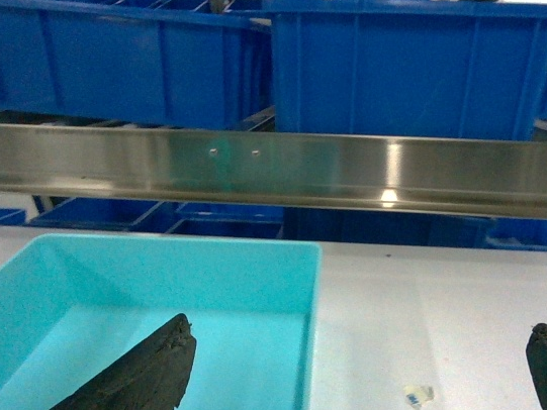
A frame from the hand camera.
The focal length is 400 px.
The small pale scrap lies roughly 32.6 cm from the fingertips.
